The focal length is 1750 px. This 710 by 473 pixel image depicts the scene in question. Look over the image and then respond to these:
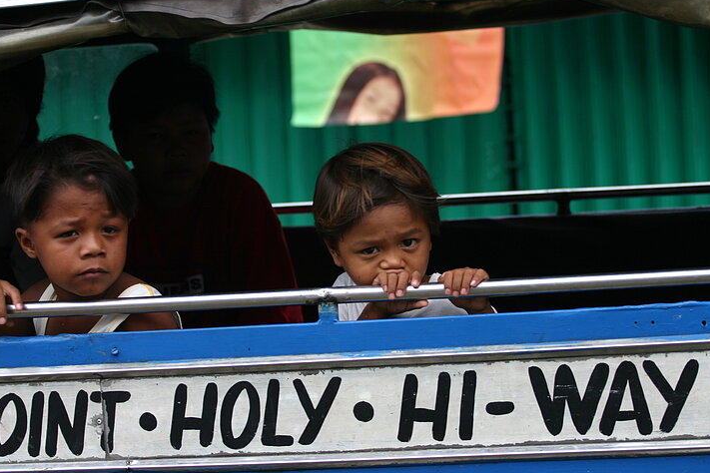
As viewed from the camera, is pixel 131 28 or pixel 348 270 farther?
pixel 348 270

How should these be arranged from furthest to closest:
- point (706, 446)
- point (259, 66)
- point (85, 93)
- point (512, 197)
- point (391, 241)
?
point (259, 66) > point (85, 93) > point (512, 197) > point (391, 241) > point (706, 446)

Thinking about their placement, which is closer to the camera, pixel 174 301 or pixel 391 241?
pixel 174 301

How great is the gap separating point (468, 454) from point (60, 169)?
1.45m

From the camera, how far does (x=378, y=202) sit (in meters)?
4.71

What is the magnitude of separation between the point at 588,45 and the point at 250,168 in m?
2.52

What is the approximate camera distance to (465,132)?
11.9 m

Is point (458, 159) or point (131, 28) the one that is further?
point (458, 159)

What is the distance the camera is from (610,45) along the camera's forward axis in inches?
456

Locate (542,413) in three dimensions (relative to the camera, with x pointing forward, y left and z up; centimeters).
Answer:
(394, -42, -40)

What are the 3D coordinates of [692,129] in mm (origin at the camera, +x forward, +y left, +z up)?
(11568, -2231, 710)

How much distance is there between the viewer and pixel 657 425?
3.90m

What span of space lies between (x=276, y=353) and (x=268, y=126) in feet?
26.9

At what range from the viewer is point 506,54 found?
1172 centimetres

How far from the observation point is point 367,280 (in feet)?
15.5

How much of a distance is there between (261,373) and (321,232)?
98cm

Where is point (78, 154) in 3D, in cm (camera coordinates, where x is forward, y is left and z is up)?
(480, 76, 23)

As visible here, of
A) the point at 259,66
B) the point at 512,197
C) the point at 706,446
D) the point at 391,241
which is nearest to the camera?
the point at 706,446

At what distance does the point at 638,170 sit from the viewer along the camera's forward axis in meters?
11.6

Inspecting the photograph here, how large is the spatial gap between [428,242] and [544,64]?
23.2ft

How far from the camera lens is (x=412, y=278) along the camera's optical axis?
13.4 feet

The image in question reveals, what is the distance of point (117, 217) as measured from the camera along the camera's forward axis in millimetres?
4671

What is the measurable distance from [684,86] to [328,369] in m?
7.95
